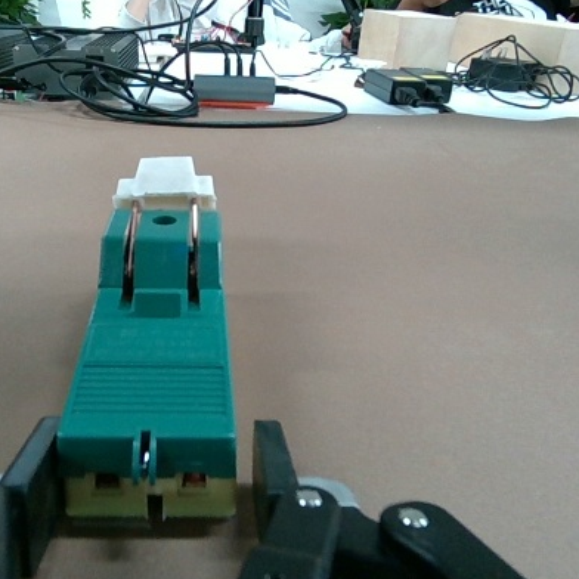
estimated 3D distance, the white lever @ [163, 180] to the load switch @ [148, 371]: 9 centimetres
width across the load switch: 4 centimetres
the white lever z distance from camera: 22 centimetres
